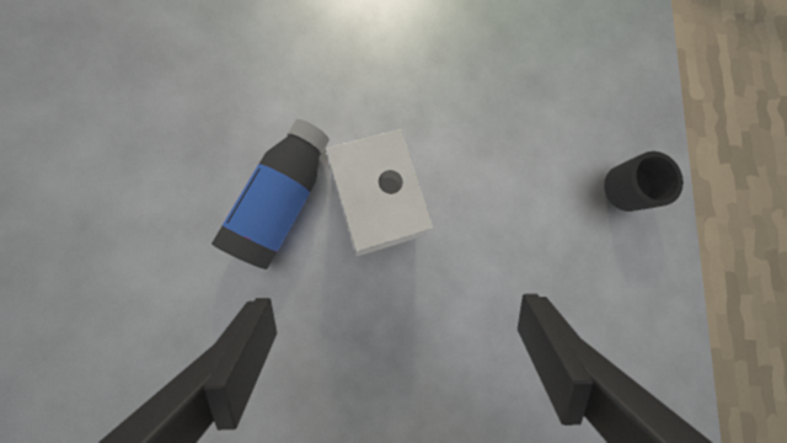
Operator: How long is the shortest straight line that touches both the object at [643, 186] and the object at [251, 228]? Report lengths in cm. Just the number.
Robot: 24.7
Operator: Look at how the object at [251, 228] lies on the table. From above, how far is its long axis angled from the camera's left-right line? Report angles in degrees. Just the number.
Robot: 64
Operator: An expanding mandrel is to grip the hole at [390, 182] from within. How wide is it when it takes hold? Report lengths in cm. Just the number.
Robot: 1.6
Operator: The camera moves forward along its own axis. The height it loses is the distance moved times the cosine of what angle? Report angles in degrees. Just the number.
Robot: 10
